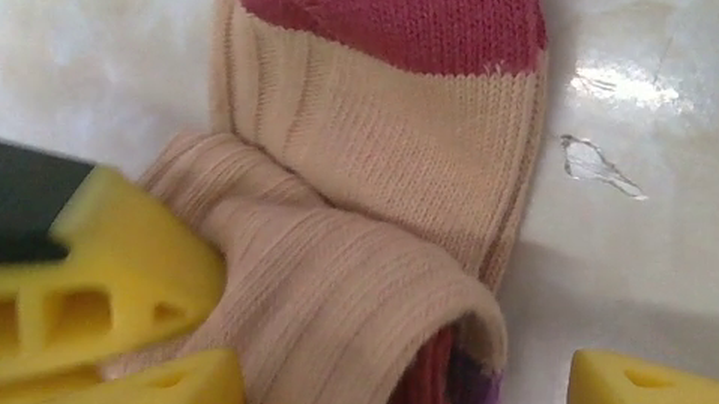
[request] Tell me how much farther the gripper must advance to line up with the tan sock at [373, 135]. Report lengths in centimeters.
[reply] 4 cm
